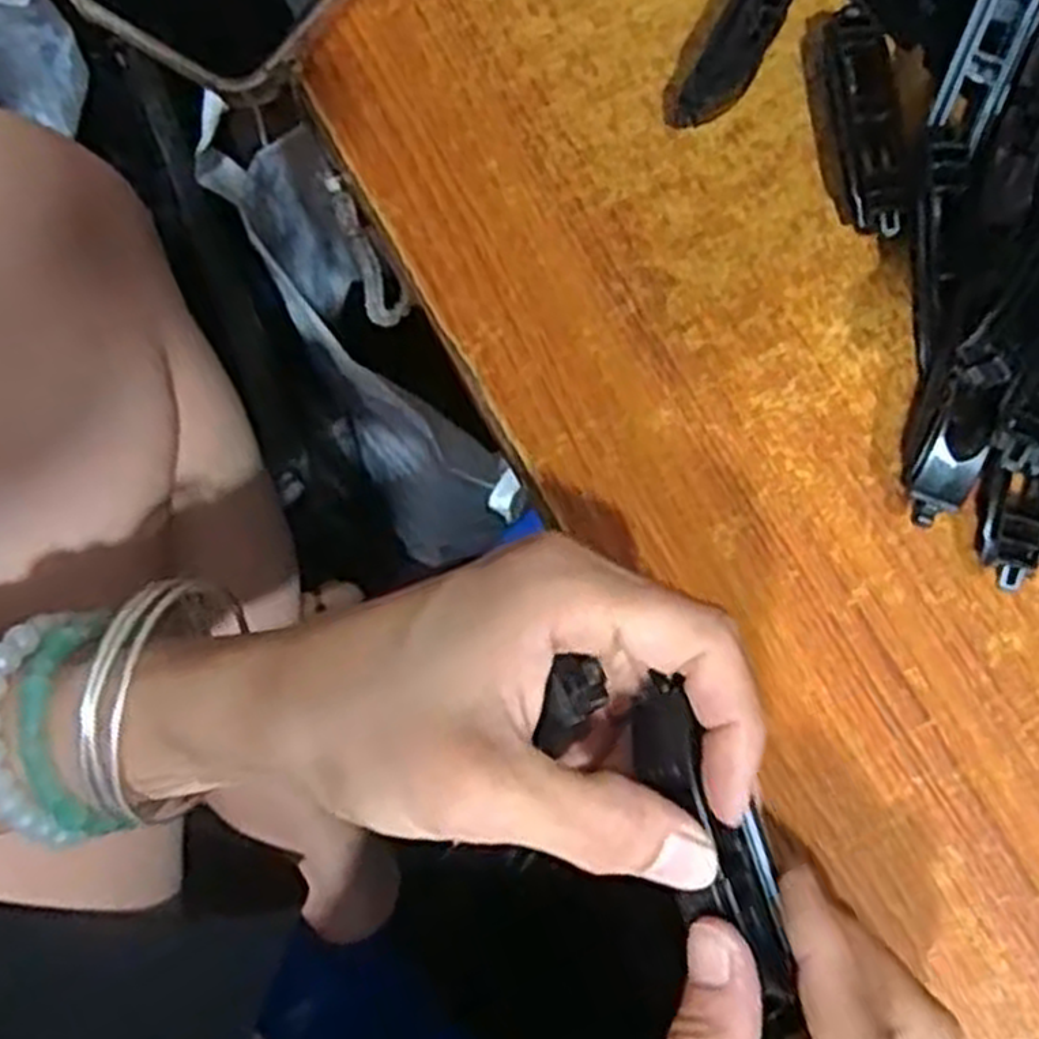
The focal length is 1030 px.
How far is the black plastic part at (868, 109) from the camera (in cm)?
33.2
